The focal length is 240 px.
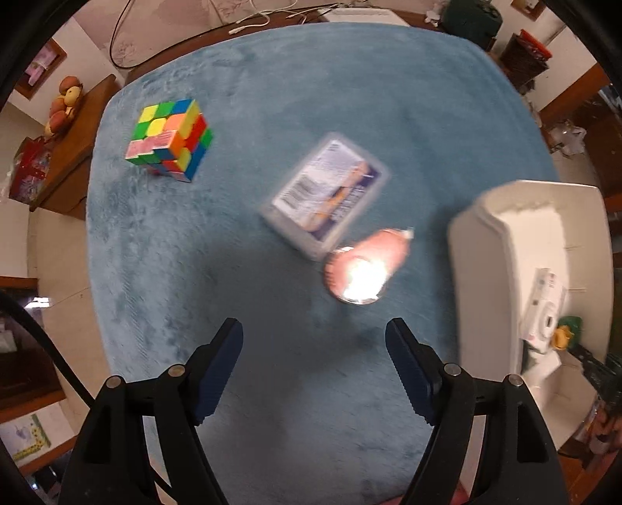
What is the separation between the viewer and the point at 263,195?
0.628 feet

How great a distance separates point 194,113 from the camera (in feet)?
0.50

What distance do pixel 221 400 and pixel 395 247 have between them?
0.20 meters

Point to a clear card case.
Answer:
[324, 194]

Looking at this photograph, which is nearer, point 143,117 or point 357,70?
point 143,117

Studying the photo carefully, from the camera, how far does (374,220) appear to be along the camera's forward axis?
0.626 feet

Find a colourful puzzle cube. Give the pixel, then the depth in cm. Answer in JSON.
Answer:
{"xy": [170, 140], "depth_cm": 14.1}

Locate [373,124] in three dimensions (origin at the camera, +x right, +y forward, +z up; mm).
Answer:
(59, 198, 130)

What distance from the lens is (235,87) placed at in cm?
20.1

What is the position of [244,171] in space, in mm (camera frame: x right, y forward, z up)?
(-59, 193, 78)

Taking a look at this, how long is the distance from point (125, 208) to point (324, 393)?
26.5cm

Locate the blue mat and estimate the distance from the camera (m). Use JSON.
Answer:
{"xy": [241, 253], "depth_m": 0.188}

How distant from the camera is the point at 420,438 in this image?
0.17 meters

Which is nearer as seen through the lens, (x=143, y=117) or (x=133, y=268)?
(x=143, y=117)

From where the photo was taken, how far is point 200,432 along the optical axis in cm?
17.3

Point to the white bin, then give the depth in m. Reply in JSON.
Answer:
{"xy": [517, 248], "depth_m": 0.110}

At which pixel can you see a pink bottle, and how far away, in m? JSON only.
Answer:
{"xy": [367, 264], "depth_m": 0.172}

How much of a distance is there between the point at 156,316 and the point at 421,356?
21.3cm

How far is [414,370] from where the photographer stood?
0.252 feet

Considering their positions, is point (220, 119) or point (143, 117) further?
point (220, 119)

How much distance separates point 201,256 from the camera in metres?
0.19

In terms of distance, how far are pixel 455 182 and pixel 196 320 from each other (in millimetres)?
272
